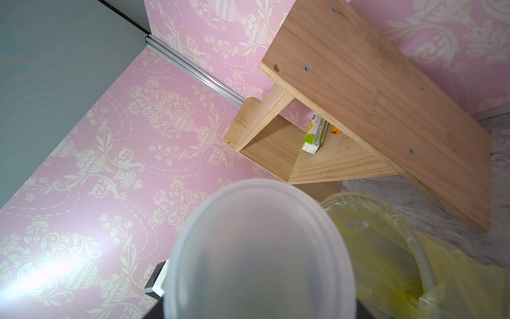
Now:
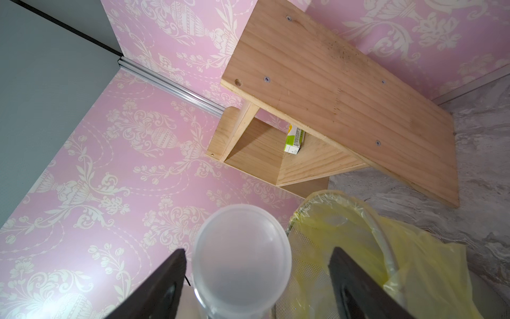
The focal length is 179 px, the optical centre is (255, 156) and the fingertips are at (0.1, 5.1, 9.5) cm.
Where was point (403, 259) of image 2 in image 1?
[440, 274]
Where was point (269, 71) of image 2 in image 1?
[309, 61]
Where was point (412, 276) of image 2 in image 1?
[451, 294]
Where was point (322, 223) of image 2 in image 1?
[340, 226]
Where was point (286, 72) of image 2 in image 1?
[326, 64]
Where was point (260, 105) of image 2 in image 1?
[296, 94]
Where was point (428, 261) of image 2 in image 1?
[466, 280]
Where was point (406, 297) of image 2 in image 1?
[444, 314]
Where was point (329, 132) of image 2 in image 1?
[363, 133]
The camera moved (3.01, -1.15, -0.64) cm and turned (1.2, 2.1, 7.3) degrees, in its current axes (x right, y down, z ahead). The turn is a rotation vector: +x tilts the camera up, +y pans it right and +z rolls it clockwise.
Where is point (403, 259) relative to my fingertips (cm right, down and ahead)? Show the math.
In image 1: (440, 274)
Lens distortion: small
With the camera's turn undone = (440, 274) rotated by (-1.2, -2.1, -7.3) degrees = (442, 251)
Parallax in x = 442 - 403 = 39 px
Pixels from centre = 442 - 255 = 187 px
Depth = (focal length * move right - pixels from centre * move ahead) / parallax = (179 * 3.01 - 187 * (-0.64)) / 39 = (538.79 - (-119.68)) / 39 = 658.47 / 39 = 16.9 cm
Right of the camera ~ 14.0 cm
Down from the camera ~ 9.1 cm
Offset = (right, down, depth) - fingertips = (14.0, 9.1, 16.9) - (0.1, 5.1, 9.5) = (13.9, 4.0, 7.4) cm
Is that point where the fingertips would close? no
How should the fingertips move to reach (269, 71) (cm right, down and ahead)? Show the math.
In image 1: (309, 61)
Lens distortion: small, but non-square pixels can throw off triangulation
Depth by eye ~ 26.7 cm
Right of the camera ~ 2.1 cm
Down from the camera ~ -11.8 cm
Offset = (right, down, depth) - fingertips = (2.1, -11.8, 26.7) - (0.1, 5.1, 9.5) = (2.0, -16.9, 17.2) cm
Is that point where the fingertips would close? no
